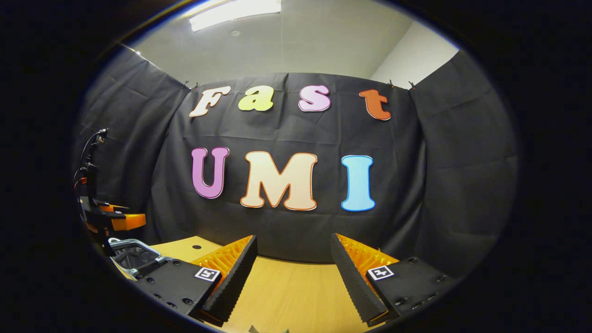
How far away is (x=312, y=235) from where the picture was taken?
636 mm

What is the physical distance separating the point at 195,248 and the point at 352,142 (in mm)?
1085

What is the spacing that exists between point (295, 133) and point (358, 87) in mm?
637

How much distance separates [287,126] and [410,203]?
2.861ft

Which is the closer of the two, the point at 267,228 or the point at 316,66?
the point at 267,228

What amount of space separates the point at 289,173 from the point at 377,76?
97.23 inches

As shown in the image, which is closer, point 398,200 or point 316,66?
point 398,200

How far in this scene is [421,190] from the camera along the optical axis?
647 mm

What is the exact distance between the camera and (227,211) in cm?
67.7

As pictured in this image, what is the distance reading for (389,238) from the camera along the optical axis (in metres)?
0.632

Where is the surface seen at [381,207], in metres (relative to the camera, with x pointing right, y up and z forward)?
(0.437, -0.231, 0.649)

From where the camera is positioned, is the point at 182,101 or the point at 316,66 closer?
the point at 182,101

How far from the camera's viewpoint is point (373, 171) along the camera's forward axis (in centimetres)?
70.6

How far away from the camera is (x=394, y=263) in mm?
64

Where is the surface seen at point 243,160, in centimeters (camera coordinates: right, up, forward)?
(-27.2, 3.7, 74.3)

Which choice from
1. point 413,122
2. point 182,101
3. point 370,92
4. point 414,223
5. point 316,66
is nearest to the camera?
point 414,223

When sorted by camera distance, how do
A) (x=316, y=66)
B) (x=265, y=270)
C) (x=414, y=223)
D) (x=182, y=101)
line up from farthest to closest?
(x=316, y=66) > (x=182, y=101) > (x=414, y=223) > (x=265, y=270)

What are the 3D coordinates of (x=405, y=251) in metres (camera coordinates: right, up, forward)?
(0.674, -0.580, 0.583)

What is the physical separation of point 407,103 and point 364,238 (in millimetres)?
1072

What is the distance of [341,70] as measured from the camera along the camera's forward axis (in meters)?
2.105

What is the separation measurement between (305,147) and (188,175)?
0.711 m

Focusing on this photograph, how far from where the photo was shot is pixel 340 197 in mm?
683

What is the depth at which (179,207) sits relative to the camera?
0.696 metres
